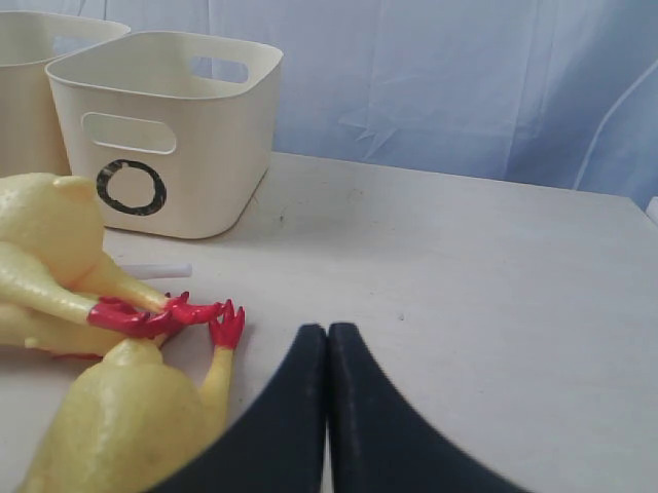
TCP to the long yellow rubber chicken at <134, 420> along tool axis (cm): 8
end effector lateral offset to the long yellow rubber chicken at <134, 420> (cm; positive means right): -9
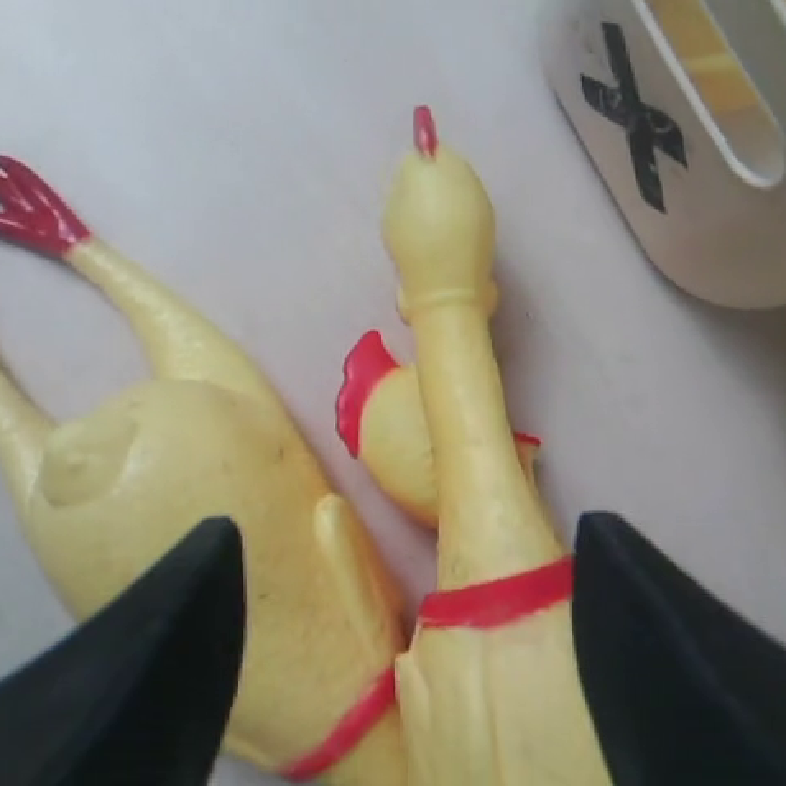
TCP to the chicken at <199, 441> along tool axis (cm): 10
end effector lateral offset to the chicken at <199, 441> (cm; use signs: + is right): -6
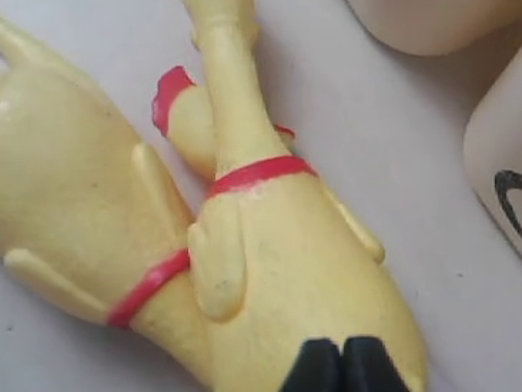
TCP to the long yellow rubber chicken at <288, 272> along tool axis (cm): 15
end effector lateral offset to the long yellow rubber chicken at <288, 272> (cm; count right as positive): -2
